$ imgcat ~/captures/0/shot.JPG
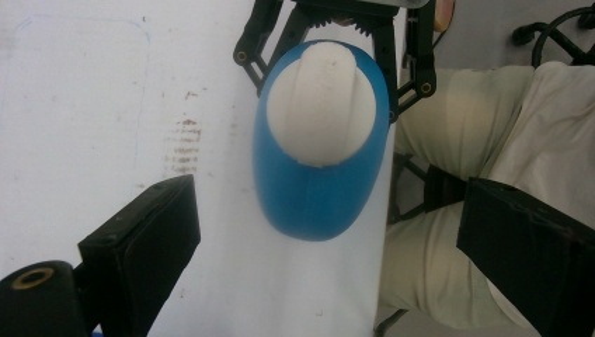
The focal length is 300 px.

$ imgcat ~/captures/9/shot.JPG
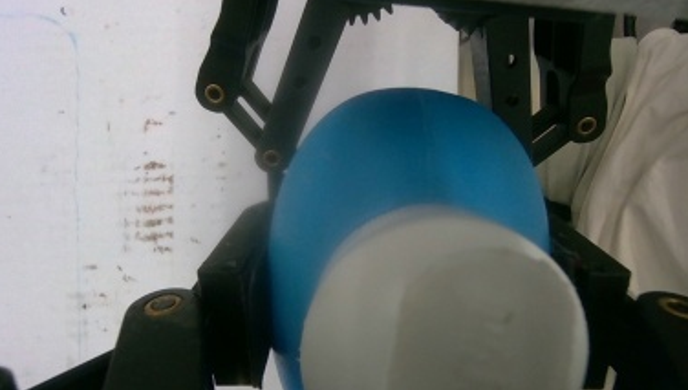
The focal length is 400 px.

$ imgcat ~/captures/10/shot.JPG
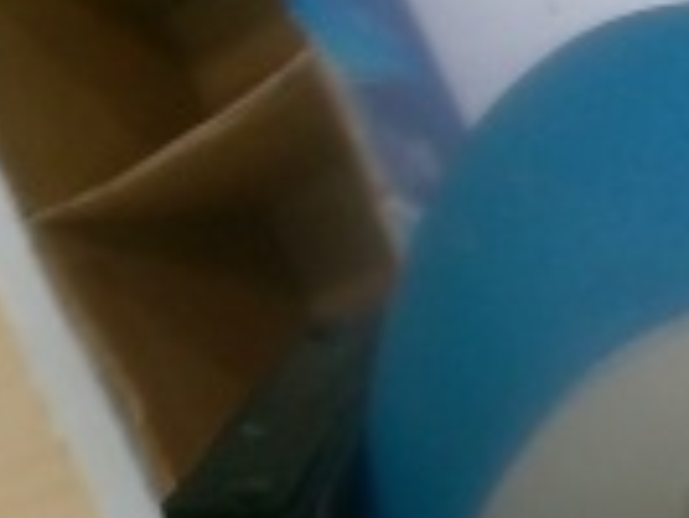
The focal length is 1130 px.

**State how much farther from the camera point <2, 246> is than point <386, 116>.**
20.3 centimetres

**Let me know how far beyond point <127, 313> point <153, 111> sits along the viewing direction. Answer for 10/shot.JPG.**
8.9 centimetres

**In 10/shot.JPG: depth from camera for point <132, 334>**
35.5 centimetres

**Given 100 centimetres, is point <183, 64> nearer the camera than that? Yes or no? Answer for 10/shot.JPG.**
yes

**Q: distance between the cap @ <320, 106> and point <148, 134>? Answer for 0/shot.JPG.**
33.3 centimetres

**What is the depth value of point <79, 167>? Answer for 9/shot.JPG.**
31.9 centimetres

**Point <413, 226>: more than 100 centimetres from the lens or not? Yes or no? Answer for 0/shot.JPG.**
no

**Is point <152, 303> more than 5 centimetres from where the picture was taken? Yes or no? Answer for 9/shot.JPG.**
yes

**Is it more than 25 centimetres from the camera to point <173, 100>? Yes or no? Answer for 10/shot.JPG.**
yes

